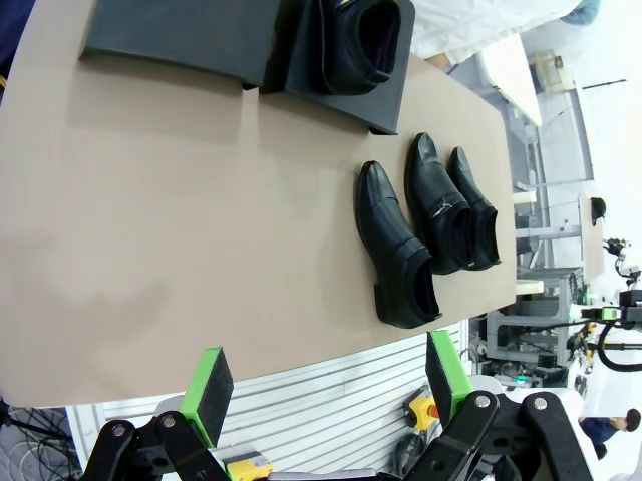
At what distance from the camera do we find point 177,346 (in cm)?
38.6

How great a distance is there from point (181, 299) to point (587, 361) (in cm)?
305.6

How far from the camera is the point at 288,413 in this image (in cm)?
64.1

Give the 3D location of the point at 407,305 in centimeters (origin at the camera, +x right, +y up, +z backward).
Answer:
(12.7, -8.6, -52.9)

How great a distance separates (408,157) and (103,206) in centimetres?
53.3

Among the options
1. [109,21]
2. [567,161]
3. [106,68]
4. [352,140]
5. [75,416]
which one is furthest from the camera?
[567,161]

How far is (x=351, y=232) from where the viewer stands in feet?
1.859

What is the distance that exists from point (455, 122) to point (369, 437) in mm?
775

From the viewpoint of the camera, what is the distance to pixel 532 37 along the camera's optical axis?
10.974 ft

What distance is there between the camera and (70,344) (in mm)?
309

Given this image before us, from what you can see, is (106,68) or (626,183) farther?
(626,183)

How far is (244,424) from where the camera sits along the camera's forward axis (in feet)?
1.907

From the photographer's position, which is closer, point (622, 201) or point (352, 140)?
point (352, 140)

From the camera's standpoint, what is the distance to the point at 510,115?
3.412 metres

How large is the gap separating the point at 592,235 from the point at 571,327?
2.300 ft

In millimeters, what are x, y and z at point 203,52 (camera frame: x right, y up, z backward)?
(-129, 212, -344)

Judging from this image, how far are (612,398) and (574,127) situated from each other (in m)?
2.870

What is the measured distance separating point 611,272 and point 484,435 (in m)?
4.051

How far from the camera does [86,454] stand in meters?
0.404

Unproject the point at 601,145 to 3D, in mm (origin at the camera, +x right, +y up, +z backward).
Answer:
(3002, 1090, -3005)

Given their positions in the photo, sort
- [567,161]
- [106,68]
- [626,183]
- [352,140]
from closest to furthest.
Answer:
[106,68] → [352,140] → [626,183] → [567,161]

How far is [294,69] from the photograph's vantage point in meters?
0.423

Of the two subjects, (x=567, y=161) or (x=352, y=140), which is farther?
(x=567, y=161)
